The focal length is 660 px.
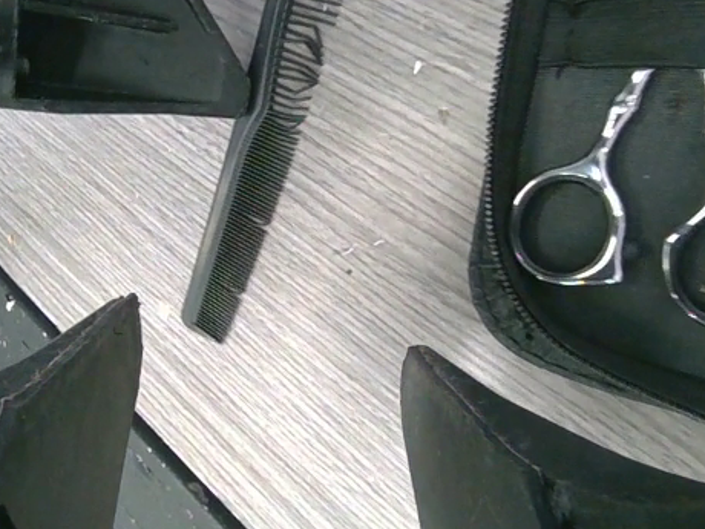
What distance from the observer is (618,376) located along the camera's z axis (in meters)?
0.154

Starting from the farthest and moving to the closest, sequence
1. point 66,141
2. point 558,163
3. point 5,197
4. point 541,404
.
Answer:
point 5,197 → point 66,141 → point 541,404 → point 558,163

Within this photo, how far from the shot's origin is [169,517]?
0.266 metres

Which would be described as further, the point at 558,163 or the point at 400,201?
the point at 400,201

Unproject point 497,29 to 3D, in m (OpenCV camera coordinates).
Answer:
(0.035, -0.058, 0.171)

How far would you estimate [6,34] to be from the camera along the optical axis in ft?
0.428

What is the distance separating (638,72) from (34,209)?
243 millimetres

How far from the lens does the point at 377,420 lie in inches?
8.15

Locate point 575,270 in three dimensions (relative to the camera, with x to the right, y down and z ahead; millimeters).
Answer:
(50, 2, 158)

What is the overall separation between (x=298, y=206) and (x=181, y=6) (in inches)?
2.72

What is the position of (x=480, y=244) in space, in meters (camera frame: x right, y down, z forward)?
(0.032, -0.005, 0.173)

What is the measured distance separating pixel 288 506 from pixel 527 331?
0.376ft

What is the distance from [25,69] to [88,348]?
0.231 feet

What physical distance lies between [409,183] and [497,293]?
0.041 metres

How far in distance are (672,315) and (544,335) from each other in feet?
0.087

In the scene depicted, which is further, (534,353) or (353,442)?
(353,442)

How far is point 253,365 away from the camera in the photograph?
230 mm

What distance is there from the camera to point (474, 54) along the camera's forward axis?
0.175 m

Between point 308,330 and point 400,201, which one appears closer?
point 400,201

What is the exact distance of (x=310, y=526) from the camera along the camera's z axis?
228 mm

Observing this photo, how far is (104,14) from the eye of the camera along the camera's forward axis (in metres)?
0.151

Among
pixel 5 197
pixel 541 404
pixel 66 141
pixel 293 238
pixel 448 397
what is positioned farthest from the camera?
pixel 5 197

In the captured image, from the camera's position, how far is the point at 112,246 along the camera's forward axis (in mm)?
258
